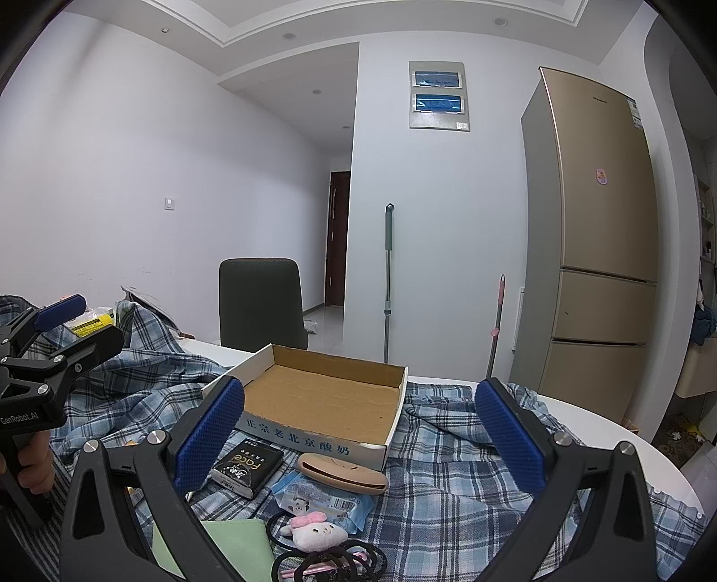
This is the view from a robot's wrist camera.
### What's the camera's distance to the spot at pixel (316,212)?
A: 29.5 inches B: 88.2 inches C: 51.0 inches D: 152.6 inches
D: 152.6 inches

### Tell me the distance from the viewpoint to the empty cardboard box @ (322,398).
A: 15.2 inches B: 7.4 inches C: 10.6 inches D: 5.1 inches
A: 15.2 inches

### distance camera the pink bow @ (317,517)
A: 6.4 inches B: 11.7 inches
A: 6.4 inches

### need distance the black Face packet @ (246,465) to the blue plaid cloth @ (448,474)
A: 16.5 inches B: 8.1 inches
B: 8.1 inches

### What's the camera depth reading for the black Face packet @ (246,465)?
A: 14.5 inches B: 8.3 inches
B: 8.3 inches

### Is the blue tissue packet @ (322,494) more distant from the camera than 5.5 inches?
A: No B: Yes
B: Yes

